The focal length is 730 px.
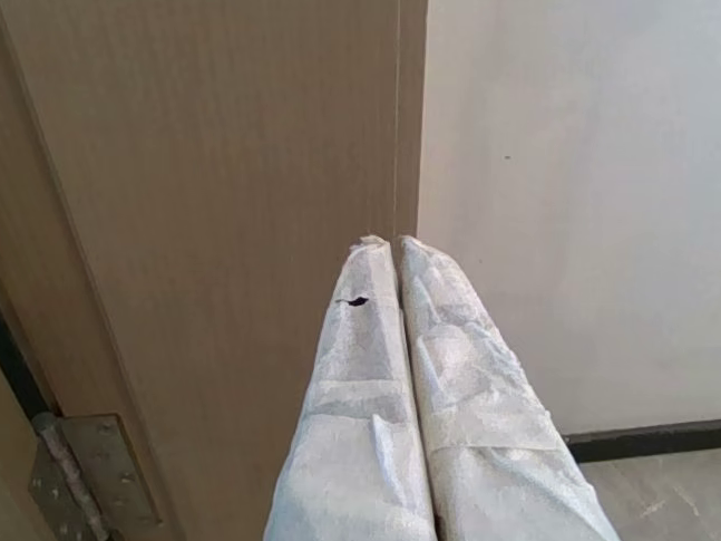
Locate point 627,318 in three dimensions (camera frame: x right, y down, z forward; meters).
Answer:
(0.266, 0.049, 0.740)

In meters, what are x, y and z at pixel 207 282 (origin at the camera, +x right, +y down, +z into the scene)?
(-0.092, 0.008, 0.431)

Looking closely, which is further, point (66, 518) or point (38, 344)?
point (66, 518)

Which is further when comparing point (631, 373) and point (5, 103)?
point (631, 373)

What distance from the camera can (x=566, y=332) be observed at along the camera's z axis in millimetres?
741

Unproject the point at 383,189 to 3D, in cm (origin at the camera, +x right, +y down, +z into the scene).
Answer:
(1.2, -4.4, 40.4)

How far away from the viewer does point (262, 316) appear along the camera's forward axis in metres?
0.45

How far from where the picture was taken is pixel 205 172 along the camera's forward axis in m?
0.38

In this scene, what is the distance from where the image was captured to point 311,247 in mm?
423

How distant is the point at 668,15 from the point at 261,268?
1.136 ft

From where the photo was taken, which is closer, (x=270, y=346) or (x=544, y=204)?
(x=270, y=346)

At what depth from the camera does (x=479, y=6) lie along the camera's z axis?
1.677 feet

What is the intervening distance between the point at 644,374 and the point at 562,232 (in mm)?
247

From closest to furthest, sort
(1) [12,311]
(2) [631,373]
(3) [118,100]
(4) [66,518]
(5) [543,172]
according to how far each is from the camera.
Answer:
(3) [118,100]
(1) [12,311]
(4) [66,518]
(5) [543,172]
(2) [631,373]

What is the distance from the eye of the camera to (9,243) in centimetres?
41.9

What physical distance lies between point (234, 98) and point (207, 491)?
0.34 m

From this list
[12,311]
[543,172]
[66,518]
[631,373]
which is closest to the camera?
[12,311]

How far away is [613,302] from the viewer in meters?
0.72

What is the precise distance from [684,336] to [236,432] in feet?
1.63

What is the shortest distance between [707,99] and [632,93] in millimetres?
64

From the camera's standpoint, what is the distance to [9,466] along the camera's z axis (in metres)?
0.45

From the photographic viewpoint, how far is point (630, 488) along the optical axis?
0.85 m

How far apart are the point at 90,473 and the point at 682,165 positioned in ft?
1.78
